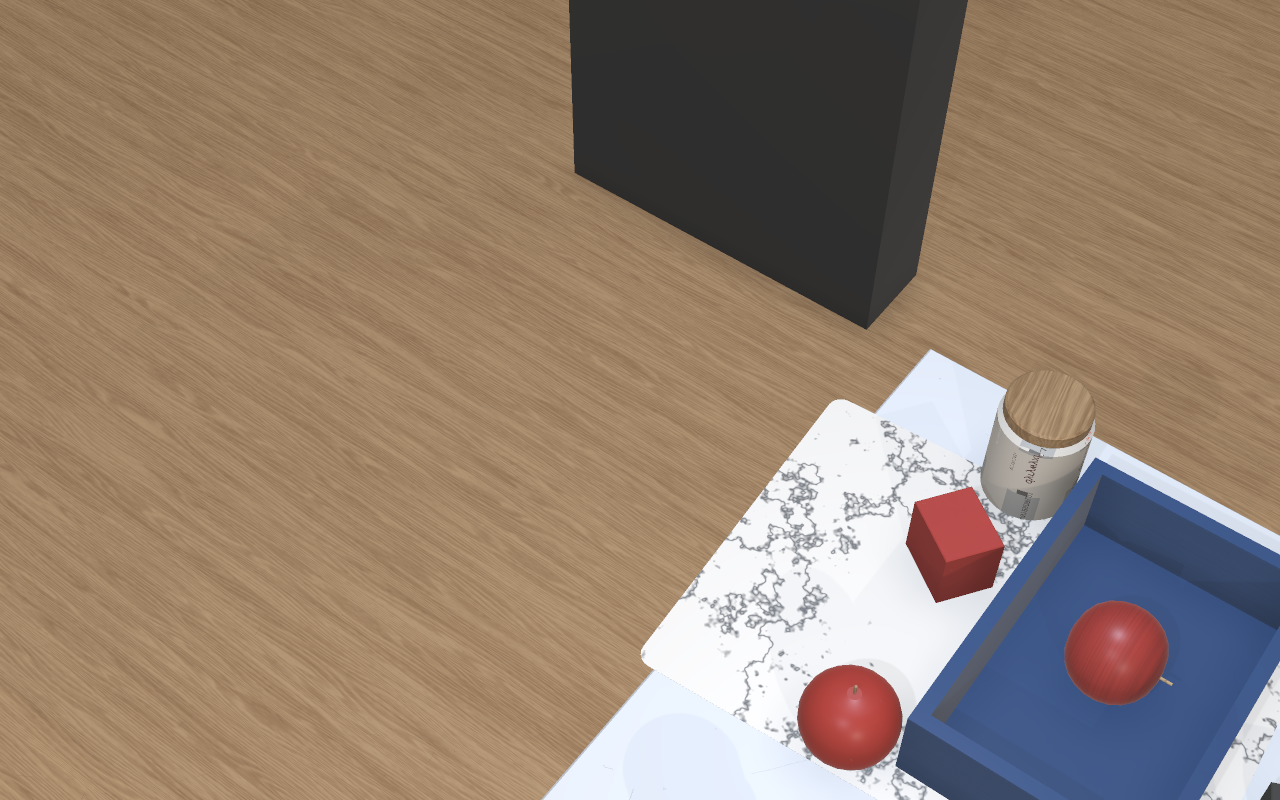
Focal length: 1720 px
distance from the jar seen at x=1038, y=444 to the box seen at x=954, y=544 is roughly 0.3 feet
The spot at pixel x=1104, y=611 and the spot at pixel x=1109, y=431 sit about 4.5 feet from each other.
The Euclidean distance from the spot at pixel x=1231, y=500 to the spot at pixel x=1140, y=487 measures 4.1 feet.
The box seen at x=954, y=544 is at a depth of 4.5 feet.
The camera sees the spot at pixel x=1104, y=611 at a depth of 4.3 feet.
Seen from the camera, the jar seen at x=1038, y=444 lies at a depth of 4.5 feet.
Of the two, the spot at pixel x=1231, y=500 and the spot at pixel x=430, y=146, the farther is the spot at pixel x=430, y=146.
